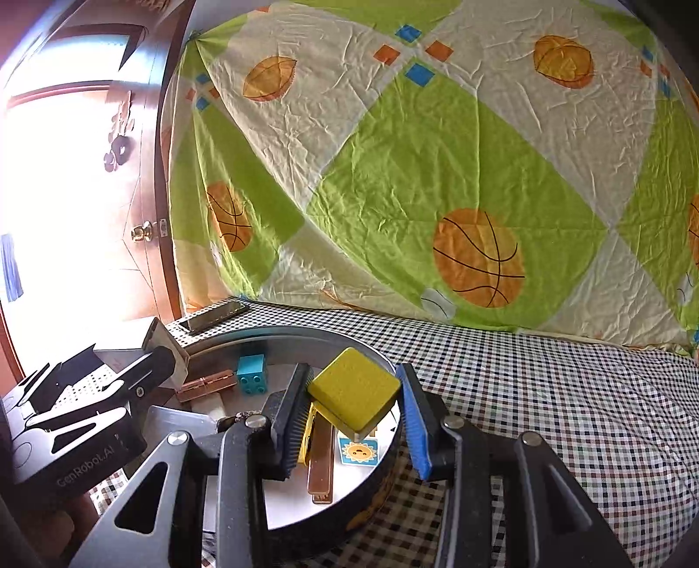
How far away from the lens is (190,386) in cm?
23.9

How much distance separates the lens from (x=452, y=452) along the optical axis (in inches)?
2.53

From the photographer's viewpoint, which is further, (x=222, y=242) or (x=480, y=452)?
(x=222, y=242)

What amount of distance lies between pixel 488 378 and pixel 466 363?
43 mm

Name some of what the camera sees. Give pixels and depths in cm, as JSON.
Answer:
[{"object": "copper-coloured bar", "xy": [205, 386], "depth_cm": 24.9}, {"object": "yellow block", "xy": [354, 393], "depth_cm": 10.4}, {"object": "sun card", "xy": [358, 451], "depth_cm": 18.9}, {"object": "teal brick", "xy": [252, 375], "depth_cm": 28.3}]

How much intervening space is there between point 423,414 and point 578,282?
0.429 m

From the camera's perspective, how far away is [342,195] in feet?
1.416

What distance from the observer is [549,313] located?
14.36 inches

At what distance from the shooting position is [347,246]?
1.565 feet

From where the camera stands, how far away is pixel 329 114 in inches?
15.14

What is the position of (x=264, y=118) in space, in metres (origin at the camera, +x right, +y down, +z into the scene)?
(-0.177, -0.367, 0.427)

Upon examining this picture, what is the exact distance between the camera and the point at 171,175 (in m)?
0.536

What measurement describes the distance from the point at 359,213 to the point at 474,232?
19.0cm

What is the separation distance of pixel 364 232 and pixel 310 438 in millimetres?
340

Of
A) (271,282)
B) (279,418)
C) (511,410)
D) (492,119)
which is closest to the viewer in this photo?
(279,418)

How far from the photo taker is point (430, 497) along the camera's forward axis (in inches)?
6.67

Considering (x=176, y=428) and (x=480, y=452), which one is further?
(x=176, y=428)

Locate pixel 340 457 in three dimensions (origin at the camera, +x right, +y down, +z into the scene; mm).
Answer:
(-10, 139, 211)
